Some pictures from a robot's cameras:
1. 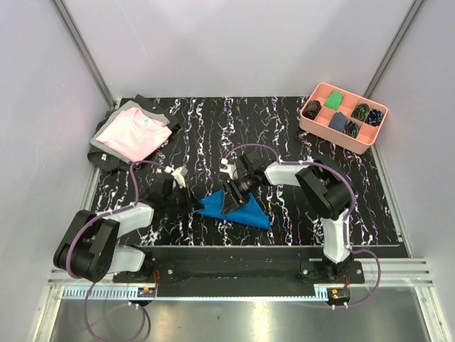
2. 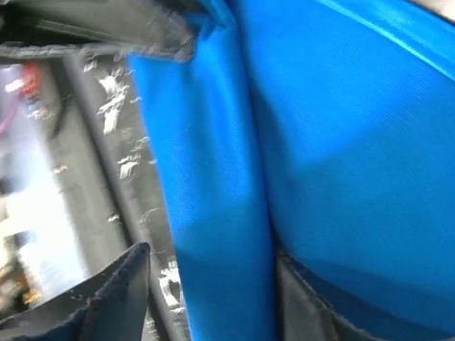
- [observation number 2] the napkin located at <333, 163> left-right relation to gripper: Right.
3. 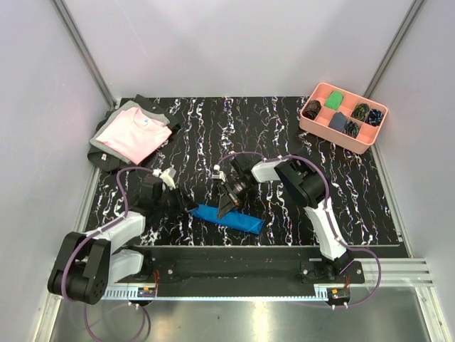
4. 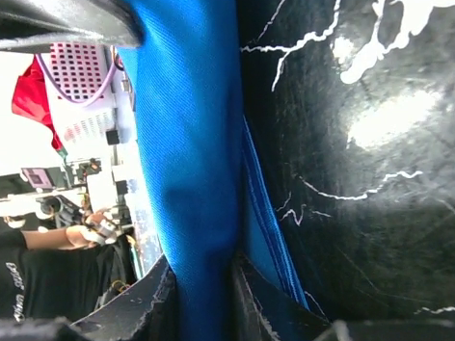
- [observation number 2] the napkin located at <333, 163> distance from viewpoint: 0.117 m.
